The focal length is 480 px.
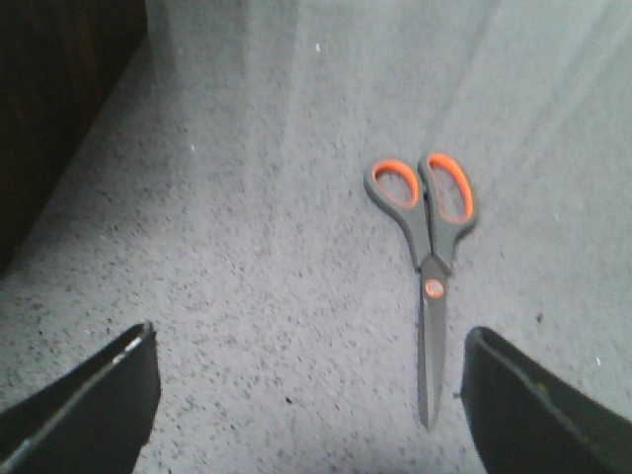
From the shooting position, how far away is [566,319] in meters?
0.299

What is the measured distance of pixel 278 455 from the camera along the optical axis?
0.757 ft

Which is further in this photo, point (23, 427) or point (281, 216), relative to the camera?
point (281, 216)

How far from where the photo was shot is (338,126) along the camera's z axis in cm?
37.7

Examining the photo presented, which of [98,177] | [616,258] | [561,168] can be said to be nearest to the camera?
[98,177]

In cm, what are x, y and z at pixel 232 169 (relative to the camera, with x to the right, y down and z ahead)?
(-6.0, -4.0, 33.5)

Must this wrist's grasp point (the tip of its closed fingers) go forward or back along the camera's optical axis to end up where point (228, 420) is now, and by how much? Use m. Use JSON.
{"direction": "forward", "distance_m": 0.120}

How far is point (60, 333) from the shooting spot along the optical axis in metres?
0.251

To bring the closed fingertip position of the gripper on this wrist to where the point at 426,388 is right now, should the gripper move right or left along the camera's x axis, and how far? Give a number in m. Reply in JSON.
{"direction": "right", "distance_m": 0.055}

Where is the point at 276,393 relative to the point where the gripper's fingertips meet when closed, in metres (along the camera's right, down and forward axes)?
(-0.023, 0.053, 0.130)

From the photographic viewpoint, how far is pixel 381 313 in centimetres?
28.4

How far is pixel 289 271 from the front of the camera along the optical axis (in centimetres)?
29.2

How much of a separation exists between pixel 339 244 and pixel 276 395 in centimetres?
10.3

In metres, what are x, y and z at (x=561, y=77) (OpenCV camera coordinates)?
(0.229, -0.141, 0.463)

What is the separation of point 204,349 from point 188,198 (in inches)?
4.09

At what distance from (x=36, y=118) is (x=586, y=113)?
0.429 metres

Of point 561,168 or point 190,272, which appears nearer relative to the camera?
point 190,272

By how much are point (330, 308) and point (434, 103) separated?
22.0cm

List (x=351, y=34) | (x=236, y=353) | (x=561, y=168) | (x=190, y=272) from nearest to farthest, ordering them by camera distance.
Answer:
(x=236, y=353) → (x=190, y=272) → (x=561, y=168) → (x=351, y=34)

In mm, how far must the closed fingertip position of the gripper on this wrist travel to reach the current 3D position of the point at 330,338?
156

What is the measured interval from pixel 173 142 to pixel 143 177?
0.037m

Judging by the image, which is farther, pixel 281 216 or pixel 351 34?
pixel 351 34

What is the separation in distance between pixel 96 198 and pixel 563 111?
0.387 metres

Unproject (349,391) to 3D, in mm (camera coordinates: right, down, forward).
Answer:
(15, 86, 254)

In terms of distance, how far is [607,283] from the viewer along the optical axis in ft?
1.051

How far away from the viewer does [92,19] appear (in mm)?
311

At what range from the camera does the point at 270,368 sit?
25.5cm
